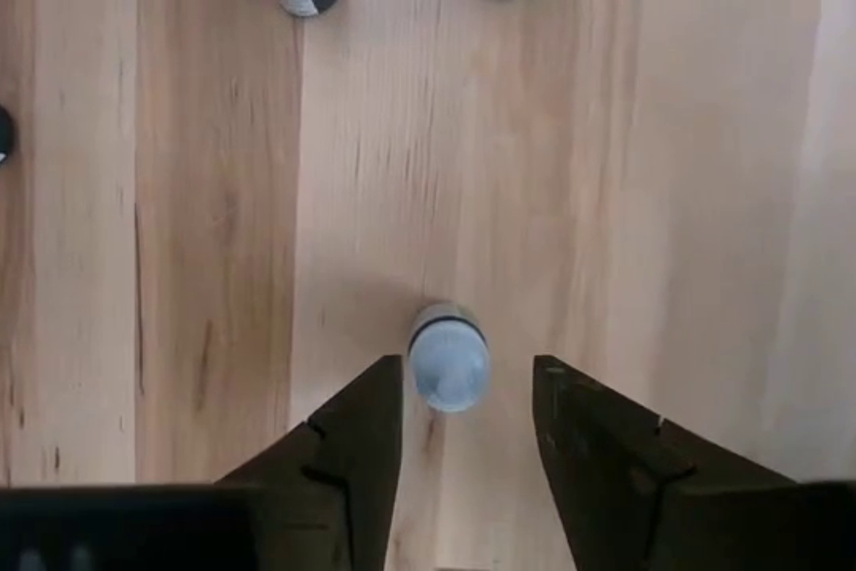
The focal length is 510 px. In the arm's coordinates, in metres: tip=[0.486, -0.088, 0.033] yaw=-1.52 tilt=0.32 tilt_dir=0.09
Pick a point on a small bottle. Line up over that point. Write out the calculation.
Small bottle: pixel (449, 356)
Going straight down, the gripper lands at: (472, 374)
Error right in the image ≈ -0.005 m
Error up in the image ≈ 0.004 m
Image right, in the arm's axes = (cos(yaw), sin(yaw)) = (cos(-1.52), sin(-1.52)) = (0.051, -0.999)
Image up, in the arm's axes = (-sin(yaw), cos(yaw)) = (0.999, 0.051)
Move = error right * image right + error up * image up = -0.005 * (0.051, -0.999) + 0.004 * (0.999, 0.051) = (0.004, 0.005) m
Goal = tip + move = (0.486, -0.088) + (0.004, 0.005) = (0.490, -0.083) m
Distance to move = sqrt(0.004^2 + 0.005^2) = 0.006 m
Lined up before the move (within 0.02 m)? 0.006 < 0.02, so yes
